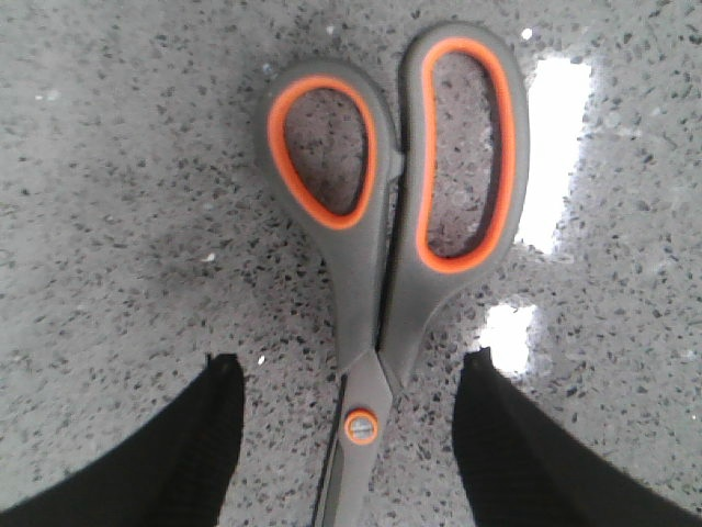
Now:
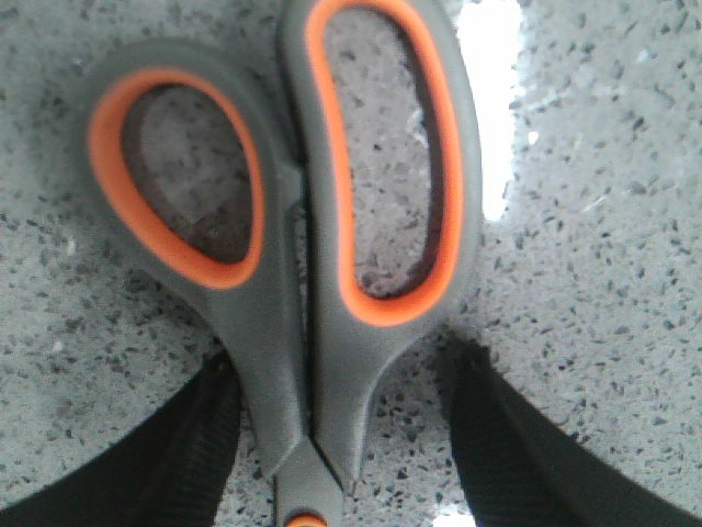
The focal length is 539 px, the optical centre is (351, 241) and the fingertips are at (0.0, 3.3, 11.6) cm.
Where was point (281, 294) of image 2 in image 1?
[372, 242]
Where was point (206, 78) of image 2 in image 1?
[353, 86]
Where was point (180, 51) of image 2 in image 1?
[339, 66]
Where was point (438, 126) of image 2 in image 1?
[502, 140]
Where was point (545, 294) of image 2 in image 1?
[565, 275]
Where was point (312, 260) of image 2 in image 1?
[397, 223]
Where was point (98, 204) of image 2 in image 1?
[261, 160]
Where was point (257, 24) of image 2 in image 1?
[389, 56]
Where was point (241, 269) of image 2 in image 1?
[348, 219]
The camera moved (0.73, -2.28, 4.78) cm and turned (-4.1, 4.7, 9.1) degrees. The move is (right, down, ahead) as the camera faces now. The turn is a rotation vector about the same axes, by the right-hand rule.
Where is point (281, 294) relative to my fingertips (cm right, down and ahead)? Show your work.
Match in image 1: (372, 242)
Lens distortion: small
Without the rotation = (372, 242) rotated by (4.1, -4.7, -9.1) degrees = (325, 204)
Disparity in y = 204 - 294 = -90 px
Pixels from centre = 204 - 241 = -37 px
Depth = (focal length * move down - pixels from centre * move ahead) / disparity = (539 * (-2.28) - (-37) * 4.78) / (-90) = (-1228.92 - (-176.86)) / (-90) = -1052.06 / (-90) = 11.7 cm
Right of the camera = (x - centre x) * depth / focal length = (281 - 351) * 11.7 / 539 = -1.5 cm
Down from the camera = (y - centre y) * depth / focal length = (294 - 241) * 11.7 / 539 = 1.2 cm
From the fingertips = (right, down, depth) - fingertips = (-1.5, 1.2, 11.7) - (0.0, 3.3, 11.6) = (-1.5, -2.1, 0.1) cm
Would closing now pinch that exact spot? no
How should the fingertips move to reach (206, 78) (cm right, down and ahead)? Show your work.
Match in image 1: (353, 86)
Lens distortion: small
Without the rotation = (353, 86) rotated by (4.1, -4.7, -9.1) degrees = (280, 48)
Disparity in x = 280 - 206 = 74 px
Pixels from centre = 280 - 351 = -71 px
Depth = (focal length * move right - pixels from centre * move ahead) / disparity = (539 * 0.73 - (-71) * 4.78) / 74 = (393.47 - (-339.38)) / 74 = 732.85 / 74 = 9.9 cm
Right of the camera = (x - centre x) * depth / focal length = (206 - 351) * 9.9 / 539 = -2.7 cm
Down from the camera = (y - centre y) * depth / focal length = (78 - 241) * 9.9 / 539 = -3.0 cm
From the fingertips = (right, down, depth) - fingertips = (-2.7, -3.0, 9.9) - (0.0, 3.3, 11.6) = (-2.7, -6.3, -1.7) cm
Would closing now pinch that exact spot? no
